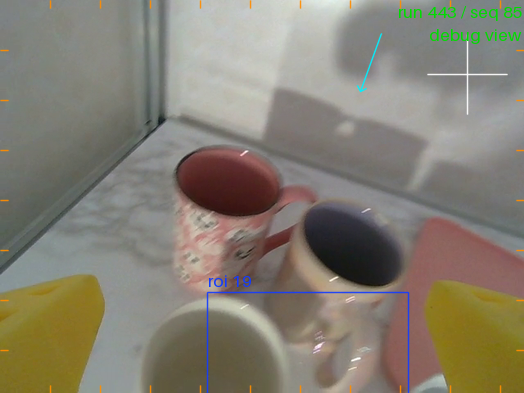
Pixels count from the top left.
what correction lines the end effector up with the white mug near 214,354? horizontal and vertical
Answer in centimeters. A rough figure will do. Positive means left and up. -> (3, -11)
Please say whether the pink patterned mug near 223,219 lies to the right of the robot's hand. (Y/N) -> N
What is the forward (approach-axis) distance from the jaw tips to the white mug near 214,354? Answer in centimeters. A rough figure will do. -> 5
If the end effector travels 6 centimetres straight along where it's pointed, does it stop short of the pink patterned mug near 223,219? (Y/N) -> Y
